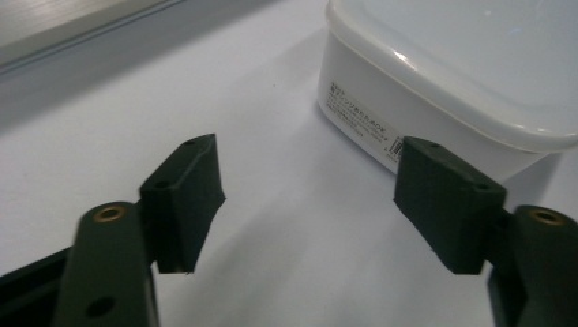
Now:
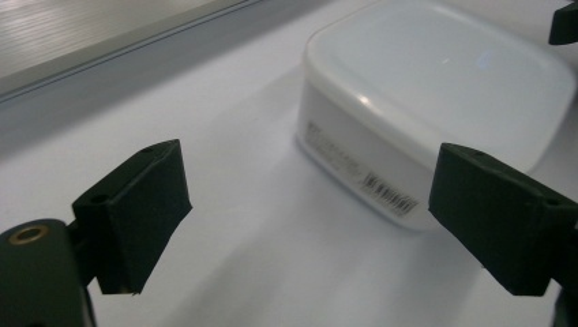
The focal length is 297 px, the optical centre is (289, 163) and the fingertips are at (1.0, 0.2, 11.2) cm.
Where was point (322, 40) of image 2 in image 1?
out of view
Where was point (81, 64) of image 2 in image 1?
[93, 30]
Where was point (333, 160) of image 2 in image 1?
[357, 125]
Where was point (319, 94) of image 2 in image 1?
[348, 51]
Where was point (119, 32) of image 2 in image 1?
out of view
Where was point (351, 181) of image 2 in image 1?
[375, 148]
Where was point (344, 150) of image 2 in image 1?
[369, 114]
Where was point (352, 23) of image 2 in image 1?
out of view
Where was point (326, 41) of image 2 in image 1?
out of view
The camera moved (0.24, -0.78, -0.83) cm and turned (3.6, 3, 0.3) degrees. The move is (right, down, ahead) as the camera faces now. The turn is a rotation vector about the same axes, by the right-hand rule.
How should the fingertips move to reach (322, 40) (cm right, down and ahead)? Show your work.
Match in image 1: out of view, so can't triangulate
Depth ≈ 14.7 cm
Right of the camera = (x − centre x) × depth ÷ focal length = (322 − 289) × 14.7 ÷ 297 = 1.6 cm
Down from the camera = (y − centre y) × depth ÷ focal length = (40 − 163) × 14.7 ÷ 297 = -6.1 cm
From the fingertips = (right, down, depth) − fingertips = (1.6, -6.1, 14.7) − (1.0, 0.2, 11.2) = (0.6, -6.3, 3.5) cm
Is that point where the fingertips would close? no
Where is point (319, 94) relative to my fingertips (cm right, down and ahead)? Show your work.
Match in image 1: (348, 51)
Lens distortion: small
Without the rotation = (348, 51) rotated by (-3.6, -3, -0.3) degrees = (330, 72)
Parallax in y = 72 − 94 = -22 px
Pixels from centre = 72 − 163 = -91 px
Depth = (focal length × move down − pixels from centre × move ahead) ÷ parallax = (297 × (-0.78) − (-91) × (-0.83)) ÷ (-22) = (-231.66 − 75.53) ÷ (-22) = -307.19 ÷ (-22) = 14.0 cm
Right of the camera = (x − centre x) × depth ÷ focal length = (319 − 289) × 14.0 ÷ 297 = 1.4 cm
Down from the camera = (y − centre y) × depth ÷ focal length = (94 − 163) × 14.0 ÷ 297 = -3.3 cm
From the fingertips = (right, down, depth) − fingertips = (1.4, -3.3, 14.0) − (1.0, 0.2, 11.2) = (0.4, -3.5, 2.8) cm
Is that point where the fingertips would close? no
